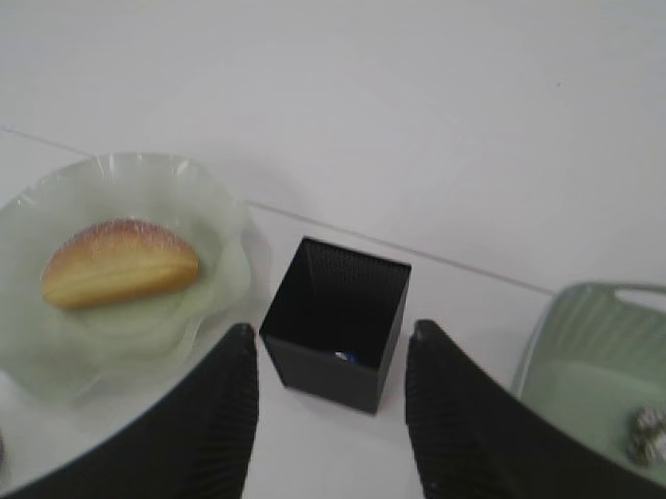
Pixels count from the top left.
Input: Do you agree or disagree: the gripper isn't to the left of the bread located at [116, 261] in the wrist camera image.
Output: agree
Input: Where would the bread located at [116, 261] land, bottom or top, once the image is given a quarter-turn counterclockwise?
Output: bottom
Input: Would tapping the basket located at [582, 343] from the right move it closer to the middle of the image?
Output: yes
